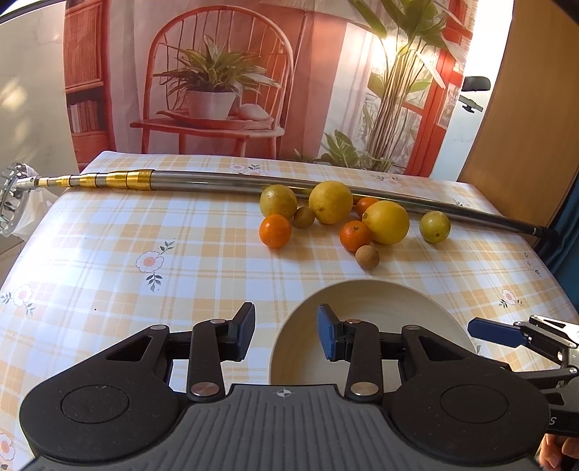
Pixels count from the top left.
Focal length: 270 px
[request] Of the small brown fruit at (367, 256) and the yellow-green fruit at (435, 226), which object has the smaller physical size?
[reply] the small brown fruit
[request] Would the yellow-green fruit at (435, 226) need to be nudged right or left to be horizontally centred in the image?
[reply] left
